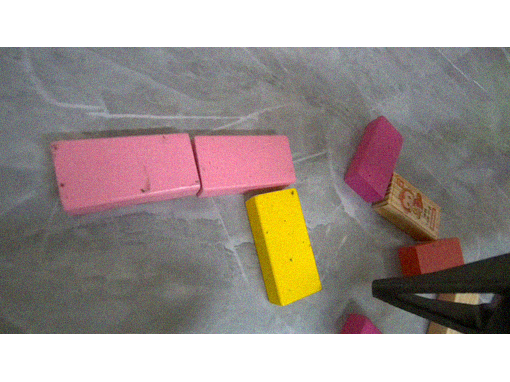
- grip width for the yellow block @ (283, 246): 3.3 cm
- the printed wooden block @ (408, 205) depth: 18.7 cm
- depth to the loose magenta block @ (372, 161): 17.8 cm
